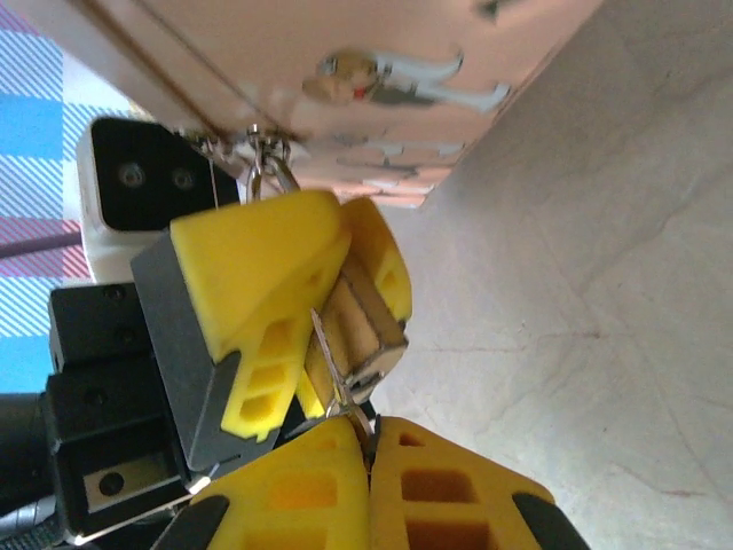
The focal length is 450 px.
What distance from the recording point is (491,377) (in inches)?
8.37

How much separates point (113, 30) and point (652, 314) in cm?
16.4

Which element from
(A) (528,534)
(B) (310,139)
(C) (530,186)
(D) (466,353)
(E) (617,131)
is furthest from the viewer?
(D) (466,353)

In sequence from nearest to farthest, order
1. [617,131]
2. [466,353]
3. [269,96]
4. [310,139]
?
[269,96] < [310,139] < [617,131] < [466,353]

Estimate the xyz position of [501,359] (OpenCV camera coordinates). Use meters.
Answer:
(0.065, 0.038, 0.207)

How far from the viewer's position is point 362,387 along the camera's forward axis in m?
0.104

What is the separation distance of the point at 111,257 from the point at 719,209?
0.194 m

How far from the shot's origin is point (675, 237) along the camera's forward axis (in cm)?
14.0

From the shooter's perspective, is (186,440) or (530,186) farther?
(530,186)

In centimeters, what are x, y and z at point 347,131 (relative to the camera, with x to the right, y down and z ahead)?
(-0.4, -3.9, 12.0)

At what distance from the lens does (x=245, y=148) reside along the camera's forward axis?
0.420 feet

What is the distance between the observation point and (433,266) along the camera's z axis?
0.836ft

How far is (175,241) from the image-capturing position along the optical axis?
0.319 feet

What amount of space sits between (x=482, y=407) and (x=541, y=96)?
143 millimetres

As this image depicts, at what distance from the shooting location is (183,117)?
11.2 centimetres

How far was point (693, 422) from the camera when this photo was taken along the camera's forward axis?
135 mm

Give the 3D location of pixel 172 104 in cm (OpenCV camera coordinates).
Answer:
(-4.4, -4.0, 10.5)

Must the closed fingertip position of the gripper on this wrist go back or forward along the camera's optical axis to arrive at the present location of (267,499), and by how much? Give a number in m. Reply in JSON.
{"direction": "back", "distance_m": 0.027}

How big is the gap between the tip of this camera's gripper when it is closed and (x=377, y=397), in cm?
22.3

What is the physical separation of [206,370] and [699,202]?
0.479 ft

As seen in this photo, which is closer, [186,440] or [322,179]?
[186,440]

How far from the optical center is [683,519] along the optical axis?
0.452 ft

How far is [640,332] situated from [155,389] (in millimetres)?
156

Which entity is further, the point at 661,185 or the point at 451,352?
the point at 451,352

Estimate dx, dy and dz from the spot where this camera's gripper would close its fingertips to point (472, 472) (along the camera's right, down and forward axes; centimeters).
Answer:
(1.6, -0.5, -2.4)

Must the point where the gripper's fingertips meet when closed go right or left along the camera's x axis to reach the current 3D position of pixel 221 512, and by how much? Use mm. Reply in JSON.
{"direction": "left", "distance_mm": 20}

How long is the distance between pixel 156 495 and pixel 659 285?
16.6 cm
